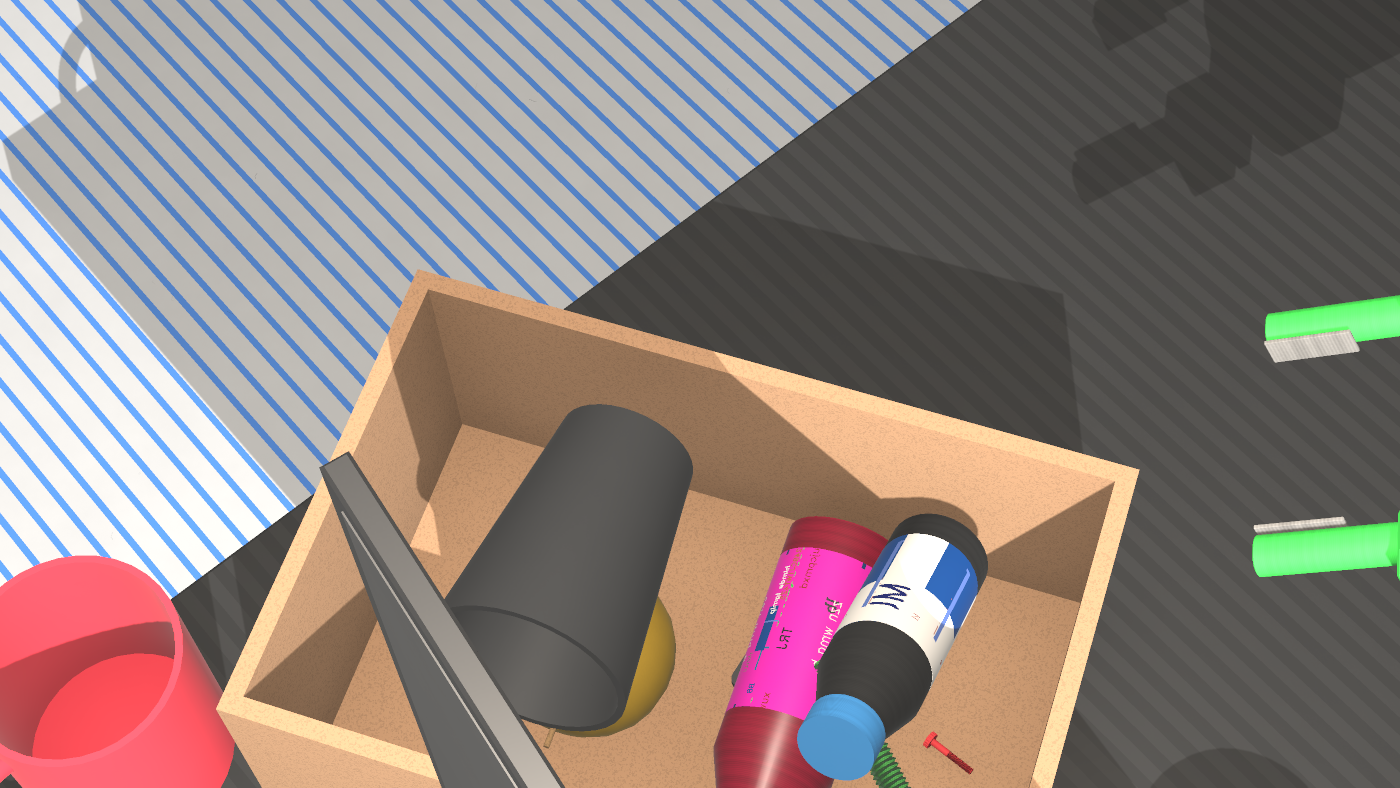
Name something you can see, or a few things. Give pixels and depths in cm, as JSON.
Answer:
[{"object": "bottle", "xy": [892, 643], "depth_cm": 87.5}]

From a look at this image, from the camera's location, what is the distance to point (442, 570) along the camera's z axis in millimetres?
1012

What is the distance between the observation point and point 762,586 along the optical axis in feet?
3.29

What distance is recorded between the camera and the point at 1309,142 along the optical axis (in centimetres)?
110.9

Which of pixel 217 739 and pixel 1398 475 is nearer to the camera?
pixel 217 739

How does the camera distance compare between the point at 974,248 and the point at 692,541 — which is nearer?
the point at 692,541

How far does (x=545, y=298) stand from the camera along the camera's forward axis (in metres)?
2.10

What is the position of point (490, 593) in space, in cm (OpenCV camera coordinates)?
(-7.6, 7.2, 84.2)

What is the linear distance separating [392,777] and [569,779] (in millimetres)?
121

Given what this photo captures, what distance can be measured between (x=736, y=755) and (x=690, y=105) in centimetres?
134.7

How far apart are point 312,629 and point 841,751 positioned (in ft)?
0.72

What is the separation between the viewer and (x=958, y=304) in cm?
107.2

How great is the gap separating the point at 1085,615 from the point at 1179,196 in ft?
0.99

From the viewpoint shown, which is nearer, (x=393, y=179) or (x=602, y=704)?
(x=602, y=704)

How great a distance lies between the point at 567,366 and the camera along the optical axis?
0.96m

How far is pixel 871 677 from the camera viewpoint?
0.86 m

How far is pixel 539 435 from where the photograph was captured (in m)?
1.03

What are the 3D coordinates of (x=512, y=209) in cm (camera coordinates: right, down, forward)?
(-17.3, -17.0, 215.0)
